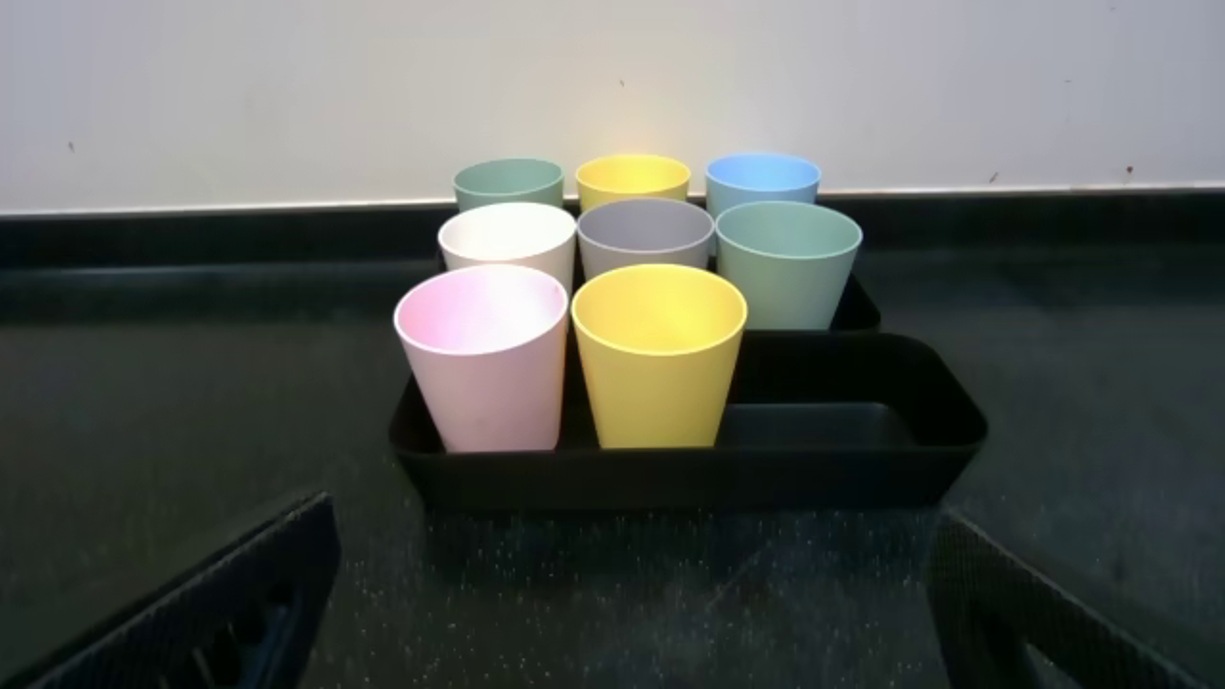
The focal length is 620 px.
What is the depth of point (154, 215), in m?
0.56
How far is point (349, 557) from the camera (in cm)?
28.9
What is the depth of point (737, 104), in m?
0.53
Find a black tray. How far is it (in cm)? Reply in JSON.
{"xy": [852, 431], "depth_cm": 34.7}
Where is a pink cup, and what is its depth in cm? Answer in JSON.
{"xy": [479, 318], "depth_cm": 33.2}
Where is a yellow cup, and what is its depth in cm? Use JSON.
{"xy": [661, 314], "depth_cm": 33.9}
